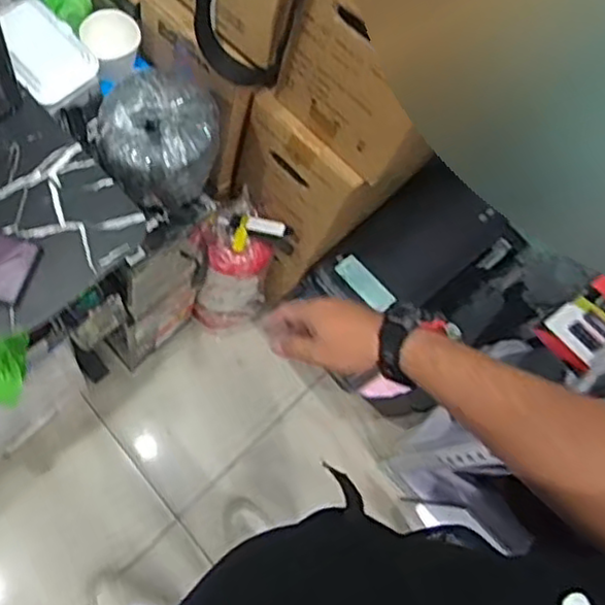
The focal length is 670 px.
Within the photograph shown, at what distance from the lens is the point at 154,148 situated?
82.3 cm

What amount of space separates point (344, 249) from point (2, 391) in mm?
682

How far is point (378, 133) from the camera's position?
878 millimetres

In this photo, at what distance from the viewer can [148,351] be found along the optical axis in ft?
4.920

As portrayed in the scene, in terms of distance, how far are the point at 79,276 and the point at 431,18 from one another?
483mm

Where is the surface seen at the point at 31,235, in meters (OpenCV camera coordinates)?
(-0.328, -0.077, 0.769)

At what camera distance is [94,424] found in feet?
4.884

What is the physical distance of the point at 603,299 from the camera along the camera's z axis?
3.839ft

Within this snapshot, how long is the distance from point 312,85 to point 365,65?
0.383ft

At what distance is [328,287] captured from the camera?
4.352 feet

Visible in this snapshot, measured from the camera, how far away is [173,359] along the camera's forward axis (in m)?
1.551

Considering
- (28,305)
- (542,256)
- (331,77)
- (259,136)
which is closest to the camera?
(28,305)

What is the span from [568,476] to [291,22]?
1.882 ft

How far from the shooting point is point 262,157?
1.118 metres

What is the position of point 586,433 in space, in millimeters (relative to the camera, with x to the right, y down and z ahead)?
(177, 77, 527)

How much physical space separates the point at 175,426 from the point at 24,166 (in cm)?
85.9

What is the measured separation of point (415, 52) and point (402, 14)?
1.76 inches

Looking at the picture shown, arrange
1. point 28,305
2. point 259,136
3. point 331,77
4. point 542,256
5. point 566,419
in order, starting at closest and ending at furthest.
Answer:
point 566,419 → point 28,305 → point 331,77 → point 259,136 → point 542,256

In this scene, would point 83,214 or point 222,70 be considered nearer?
point 83,214

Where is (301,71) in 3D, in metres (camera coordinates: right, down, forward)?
(0.001, -0.314, 0.892)

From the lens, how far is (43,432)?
4.813 ft

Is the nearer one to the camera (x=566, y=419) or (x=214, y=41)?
(x=566, y=419)

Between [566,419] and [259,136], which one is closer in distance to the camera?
[566,419]
